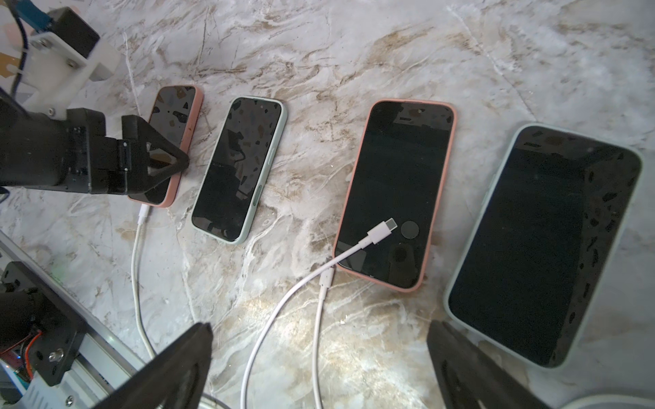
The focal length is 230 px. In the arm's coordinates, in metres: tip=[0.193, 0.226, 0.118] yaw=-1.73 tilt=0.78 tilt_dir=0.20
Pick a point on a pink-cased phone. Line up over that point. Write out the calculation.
Pink-cased phone: at (412, 101)
Going straight down, the gripper lands at: (364, 300)
Error right in the picture ≈ 0.051 m
Error up in the picture ≈ 0.158 m
Picture right, in the arm's axes = (cos(yaw), sin(yaw)) = (cos(-1.73), sin(-1.73)) = (-0.159, -0.987)
Picture up, in the arm's axes = (-sin(yaw), cos(yaw)) = (0.987, -0.159)
Move = error right × picture right + error up × picture up = 0.051 × (-0.159, -0.987) + 0.158 × (0.987, -0.159) = (0.148, -0.075) m
Target = tip + move = (0.193, 0.226) + (0.148, -0.075) = (0.341, 0.151) m
Distance to move = √(0.148² + (-0.075)²) = 0.166 m
Lined up already (within 0.02 m)? 0.166 ≥ 0.02, so no
